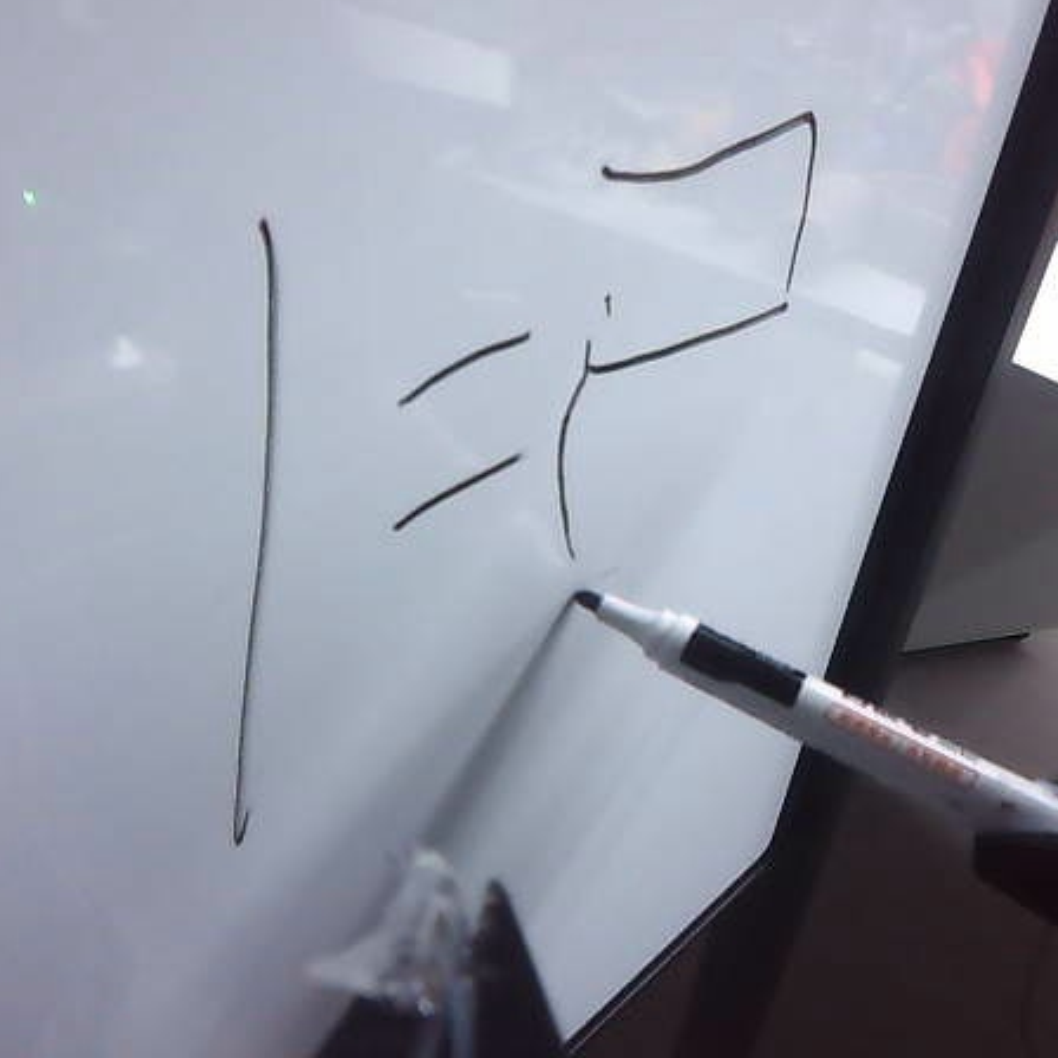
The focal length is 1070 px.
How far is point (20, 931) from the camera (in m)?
0.184
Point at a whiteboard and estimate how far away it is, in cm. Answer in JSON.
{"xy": [173, 209], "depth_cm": 14.4}
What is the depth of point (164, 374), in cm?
15.4
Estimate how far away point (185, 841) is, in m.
0.204
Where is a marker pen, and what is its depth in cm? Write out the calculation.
Position in the image: (917, 763)
Edges: (831, 754), (857, 699)
Span in pixels = √((857 − 831)² + (754 − 699)²) = 61 px
Real span ≈ 1.4 cm
Depth = focal length × real span ÷ span in pixels = 1070 × 1.4 ÷ 61 = 24.6 cm
